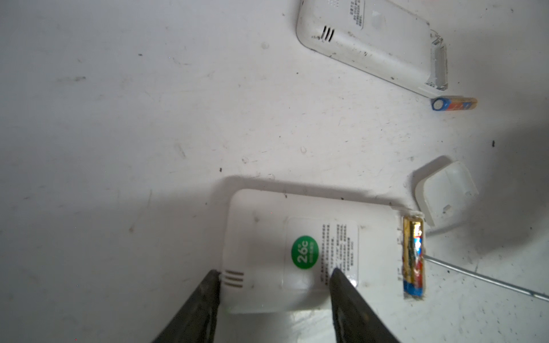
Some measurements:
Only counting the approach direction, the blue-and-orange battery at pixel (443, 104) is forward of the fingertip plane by 9.6 centimetres.
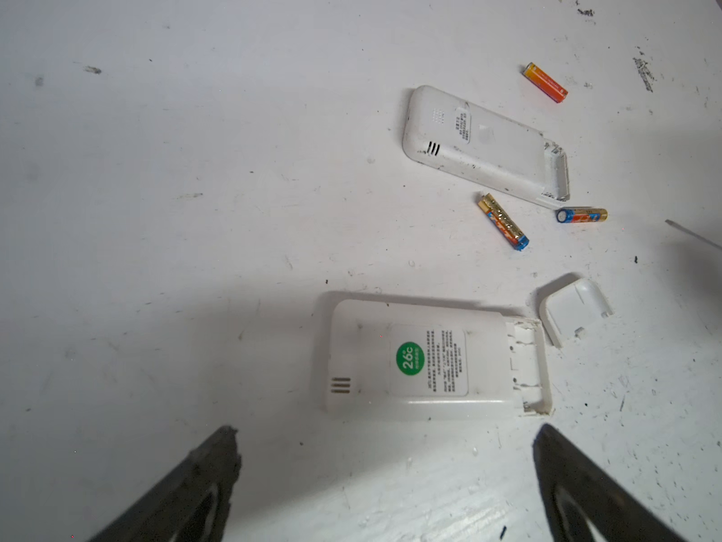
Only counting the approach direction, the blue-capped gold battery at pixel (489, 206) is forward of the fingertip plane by 14.3 centimetres.
